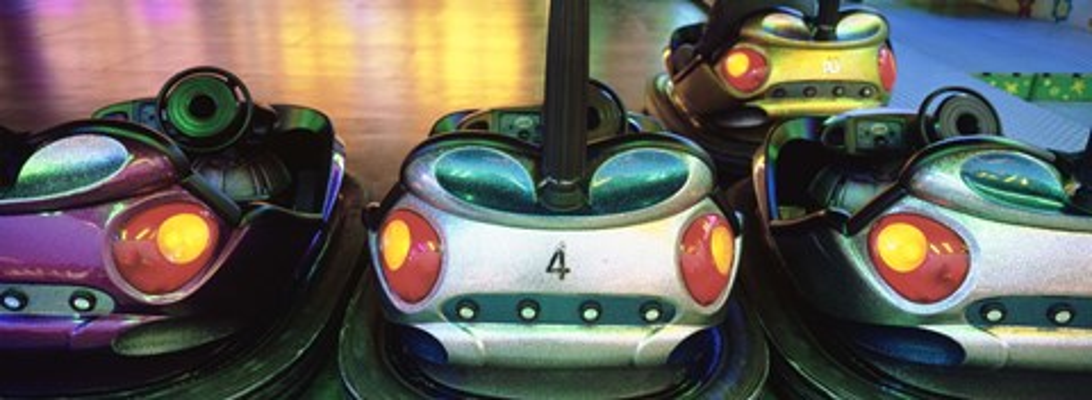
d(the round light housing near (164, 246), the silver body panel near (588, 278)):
3.2 ft
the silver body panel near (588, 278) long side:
2.6 ft
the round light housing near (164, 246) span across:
0.8 ft
